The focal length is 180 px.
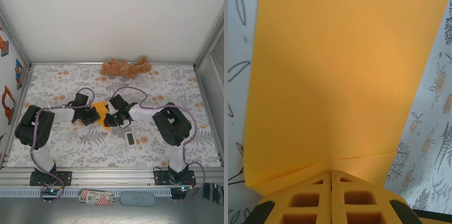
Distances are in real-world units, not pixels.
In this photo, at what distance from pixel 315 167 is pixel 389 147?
0.197 ft

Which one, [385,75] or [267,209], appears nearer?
[267,209]

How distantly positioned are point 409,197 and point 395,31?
162 mm

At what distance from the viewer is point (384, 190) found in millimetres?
71

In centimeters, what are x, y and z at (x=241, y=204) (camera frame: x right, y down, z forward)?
(-3.7, 3.5, 6.6)

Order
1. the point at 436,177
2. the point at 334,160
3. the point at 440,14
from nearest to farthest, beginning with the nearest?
the point at 334,160 < the point at 440,14 < the point at 436,177

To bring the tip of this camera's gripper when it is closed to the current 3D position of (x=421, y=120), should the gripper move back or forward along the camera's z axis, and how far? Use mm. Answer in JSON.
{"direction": "forward", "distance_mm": 53}

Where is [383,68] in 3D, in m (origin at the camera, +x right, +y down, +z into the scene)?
(0.022, -0.022, 0.095)

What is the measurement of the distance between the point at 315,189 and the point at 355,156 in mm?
37

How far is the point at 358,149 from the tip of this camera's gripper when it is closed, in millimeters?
22

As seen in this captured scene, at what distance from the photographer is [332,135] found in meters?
0.09

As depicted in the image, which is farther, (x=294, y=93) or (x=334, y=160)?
(x=334, y=160)

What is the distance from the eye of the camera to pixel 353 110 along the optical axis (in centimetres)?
8.9

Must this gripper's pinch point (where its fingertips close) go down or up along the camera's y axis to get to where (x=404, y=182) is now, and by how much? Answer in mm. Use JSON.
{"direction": "down", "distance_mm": 27}

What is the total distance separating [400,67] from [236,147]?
3.52 inches

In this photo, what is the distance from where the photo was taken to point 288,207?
2.34 inches

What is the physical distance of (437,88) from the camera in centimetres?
14.8

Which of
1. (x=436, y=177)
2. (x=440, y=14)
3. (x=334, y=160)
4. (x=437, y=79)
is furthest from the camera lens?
(x=436, y=177)

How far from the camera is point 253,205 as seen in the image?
69mm

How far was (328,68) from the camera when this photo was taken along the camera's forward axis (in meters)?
0.07

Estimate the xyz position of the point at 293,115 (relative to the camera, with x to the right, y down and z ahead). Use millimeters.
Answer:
(-18, 1, 69)

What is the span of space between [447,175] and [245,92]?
11.12 inches

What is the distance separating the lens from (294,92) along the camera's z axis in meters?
0.07

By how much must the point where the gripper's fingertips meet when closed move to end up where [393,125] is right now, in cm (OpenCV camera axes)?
(3.8, -2.6, 2.5)

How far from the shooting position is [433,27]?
0.374 feet

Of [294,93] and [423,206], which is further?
[423,206]

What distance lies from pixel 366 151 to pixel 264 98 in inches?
2.71
